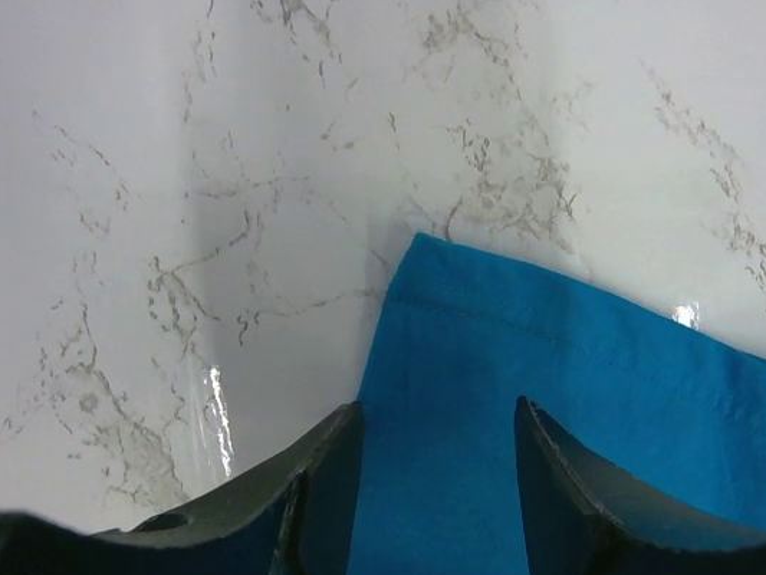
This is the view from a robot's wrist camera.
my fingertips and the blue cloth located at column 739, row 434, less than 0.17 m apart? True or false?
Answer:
true
